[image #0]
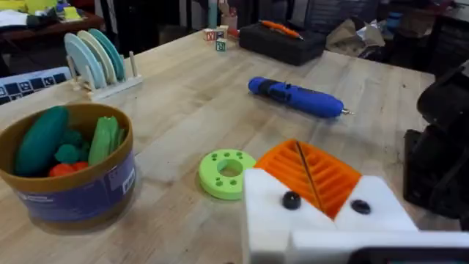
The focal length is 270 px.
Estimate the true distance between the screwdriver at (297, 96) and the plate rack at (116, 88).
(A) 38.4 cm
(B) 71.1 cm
(A)
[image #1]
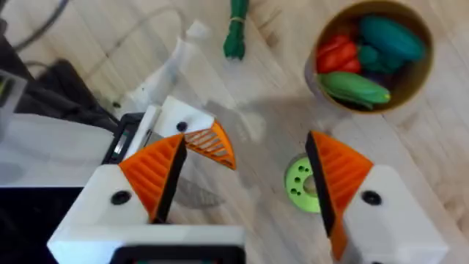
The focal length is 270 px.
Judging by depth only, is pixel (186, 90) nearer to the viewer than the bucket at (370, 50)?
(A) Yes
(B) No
(B)
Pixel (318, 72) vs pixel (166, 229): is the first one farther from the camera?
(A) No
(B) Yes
(B)
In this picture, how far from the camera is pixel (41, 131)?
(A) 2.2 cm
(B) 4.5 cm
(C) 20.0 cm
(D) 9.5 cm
(C)
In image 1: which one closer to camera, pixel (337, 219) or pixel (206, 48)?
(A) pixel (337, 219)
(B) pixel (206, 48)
(A)
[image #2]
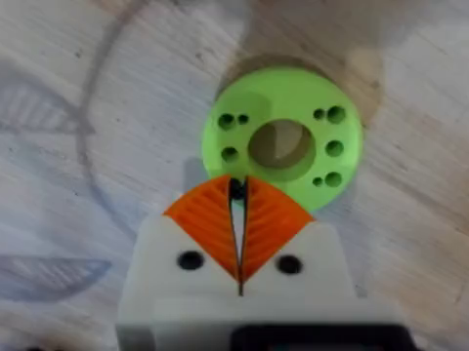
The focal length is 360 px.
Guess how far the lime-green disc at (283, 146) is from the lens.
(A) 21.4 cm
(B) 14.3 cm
(A)
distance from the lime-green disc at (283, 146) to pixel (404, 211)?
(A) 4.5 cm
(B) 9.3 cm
(B)
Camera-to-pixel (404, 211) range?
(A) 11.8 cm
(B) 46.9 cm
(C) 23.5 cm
(C)
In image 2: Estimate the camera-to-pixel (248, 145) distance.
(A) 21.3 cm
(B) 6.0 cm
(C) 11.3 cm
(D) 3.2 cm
(A)
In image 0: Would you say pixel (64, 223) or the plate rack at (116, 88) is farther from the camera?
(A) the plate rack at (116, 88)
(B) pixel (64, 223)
(A)
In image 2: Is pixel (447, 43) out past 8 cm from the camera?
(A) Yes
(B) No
(A)
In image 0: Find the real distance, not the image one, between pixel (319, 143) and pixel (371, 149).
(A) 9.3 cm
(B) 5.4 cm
(A)
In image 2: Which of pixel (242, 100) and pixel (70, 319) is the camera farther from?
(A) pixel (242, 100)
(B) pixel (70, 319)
(B)
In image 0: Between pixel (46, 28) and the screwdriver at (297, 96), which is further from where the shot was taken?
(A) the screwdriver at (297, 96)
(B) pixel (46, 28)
(B)
